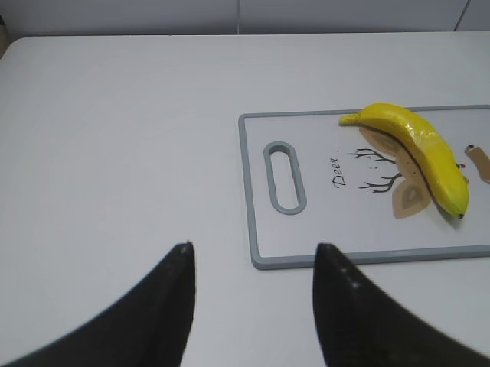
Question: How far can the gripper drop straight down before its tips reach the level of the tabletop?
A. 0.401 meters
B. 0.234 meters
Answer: B.

